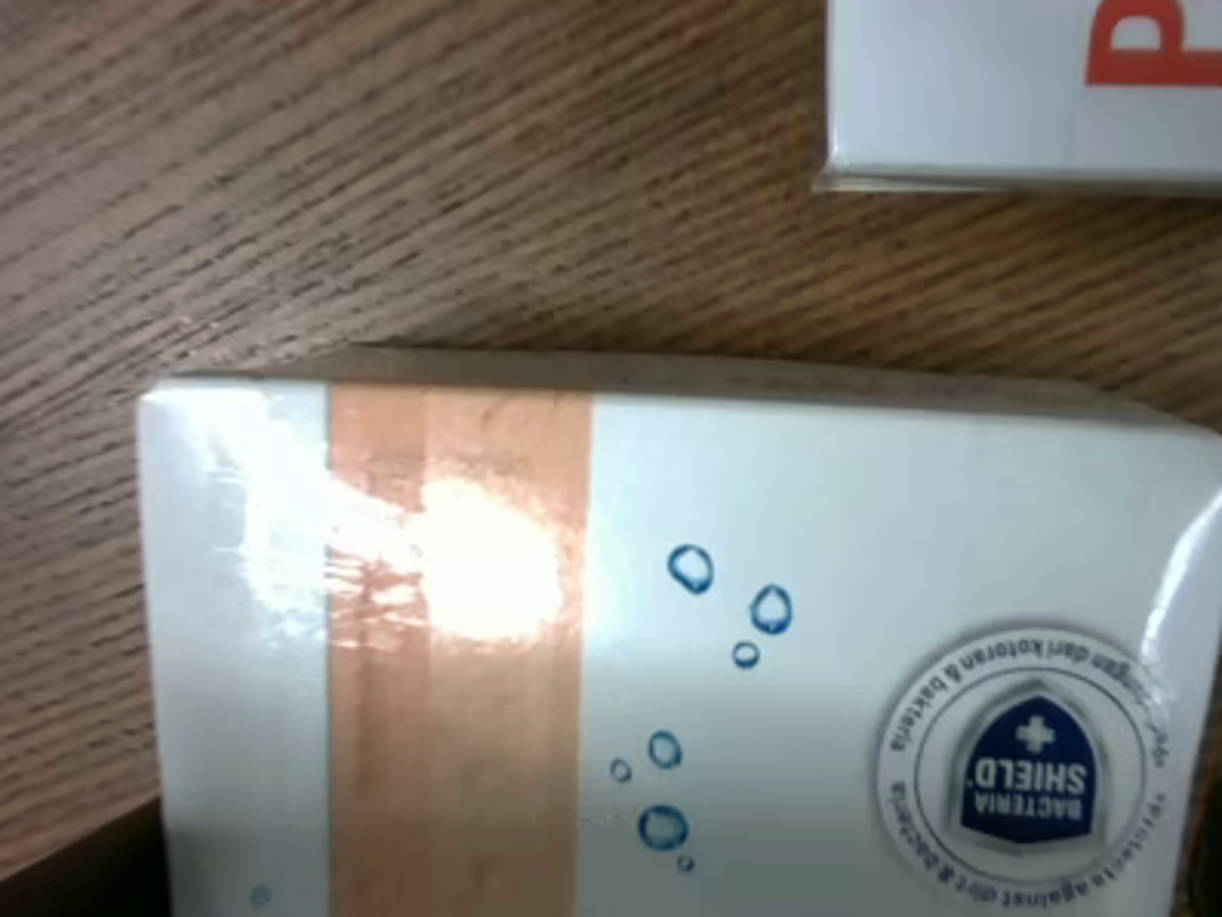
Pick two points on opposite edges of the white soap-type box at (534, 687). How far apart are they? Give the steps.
True size ≈ 7.7 cm
Edge pixels: (155, 687), (1211, 687)
Size in pixels = 1211 - 155 = 1056 px
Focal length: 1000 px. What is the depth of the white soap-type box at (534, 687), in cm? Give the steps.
Depth = focal length · true size / size in pixels = 1000 · 7.7 / 1056 = 7.3 cm
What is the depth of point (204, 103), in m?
0.10
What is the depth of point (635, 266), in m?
0.10
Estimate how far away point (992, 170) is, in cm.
7.8
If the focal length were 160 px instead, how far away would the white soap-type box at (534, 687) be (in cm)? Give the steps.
Depth = focal length · true size / size in pixels = 160 · 7.7 / 1056 = 1.2 cm
